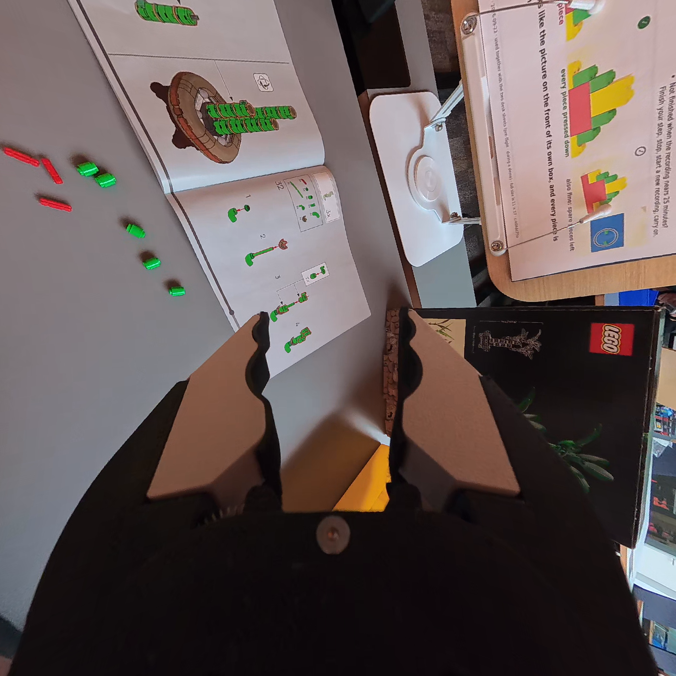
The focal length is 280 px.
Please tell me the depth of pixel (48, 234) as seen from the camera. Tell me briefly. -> 0.201 m.
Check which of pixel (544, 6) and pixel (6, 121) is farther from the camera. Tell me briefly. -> My answer is pixel (544, 6).
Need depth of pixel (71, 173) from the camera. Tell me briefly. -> Close to 0.205 m.
